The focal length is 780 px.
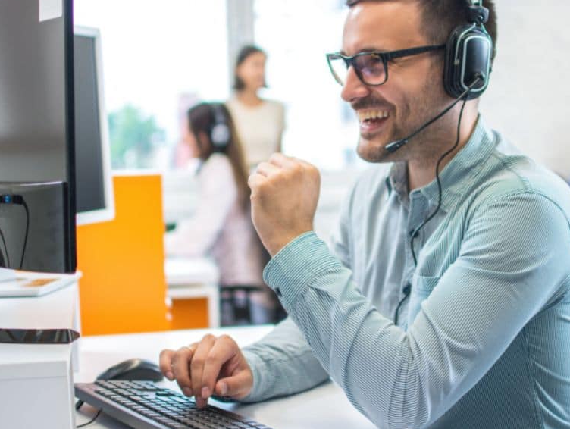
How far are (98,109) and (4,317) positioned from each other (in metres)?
0.56

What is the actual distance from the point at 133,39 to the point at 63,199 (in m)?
3.92

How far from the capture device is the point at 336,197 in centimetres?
471

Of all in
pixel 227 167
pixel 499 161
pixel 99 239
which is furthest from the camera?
pixel 227 167

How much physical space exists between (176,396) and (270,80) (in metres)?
3.87

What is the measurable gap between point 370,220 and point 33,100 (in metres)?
0.60

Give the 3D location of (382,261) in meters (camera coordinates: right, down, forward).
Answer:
(0.15, 0.08, 1.23)

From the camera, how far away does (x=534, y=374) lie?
988 mm

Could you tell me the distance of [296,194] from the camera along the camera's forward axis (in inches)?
38.1

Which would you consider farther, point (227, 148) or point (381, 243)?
point (227, 148)

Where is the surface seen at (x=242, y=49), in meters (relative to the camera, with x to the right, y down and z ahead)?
(-0.23, -0.89, 4.22)

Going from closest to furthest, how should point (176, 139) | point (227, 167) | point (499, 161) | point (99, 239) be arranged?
point (499, 161) < point (99, 239) < point (227, 167) < point (176, 139)

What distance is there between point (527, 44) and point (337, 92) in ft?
4.05

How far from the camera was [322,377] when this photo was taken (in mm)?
1151

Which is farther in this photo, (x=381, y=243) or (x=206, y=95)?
(x=206, y=95)

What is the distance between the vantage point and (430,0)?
1120 mm

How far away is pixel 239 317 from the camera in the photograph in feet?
12.7

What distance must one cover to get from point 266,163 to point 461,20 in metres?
0.38

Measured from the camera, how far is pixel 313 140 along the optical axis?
4.84m

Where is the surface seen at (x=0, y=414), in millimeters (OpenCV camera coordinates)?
(-260, 184, 721)

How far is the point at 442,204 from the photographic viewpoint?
3.62ft

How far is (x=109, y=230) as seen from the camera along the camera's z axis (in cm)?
166

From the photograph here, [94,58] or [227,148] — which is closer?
[94,58]
